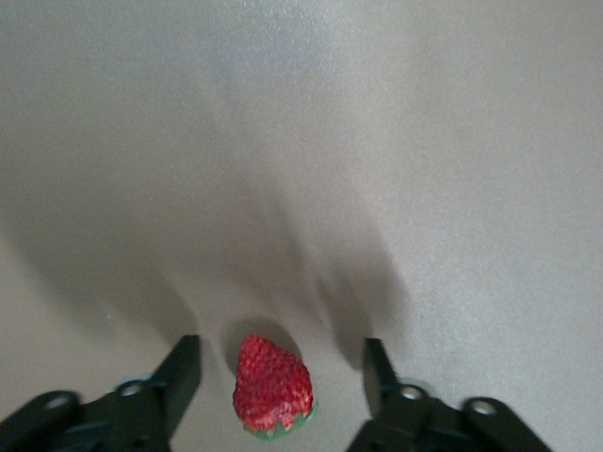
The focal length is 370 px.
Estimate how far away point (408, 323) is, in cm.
15.1
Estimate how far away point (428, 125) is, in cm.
13.9
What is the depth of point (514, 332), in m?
0.149
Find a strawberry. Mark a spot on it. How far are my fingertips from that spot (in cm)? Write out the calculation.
Where the fingertips would meet: at (281, 368), depth: about 16.4 cm
Strawberry: at (271, 386), depth: about 13.5 cm
Ahead = object depth - fingertip depth = 13.5 - 16.4 = -2.9 cm
Right of the fingertips: about -0.2 cm
Down from the fingertips: about -0.4 cm
Straight-line distance = sqrt(ahead^2 + right^2 + down^2) = sqrt((-2.9)^2 + (-0.2)^2 + (-0.4)^2) = 2.9 cm
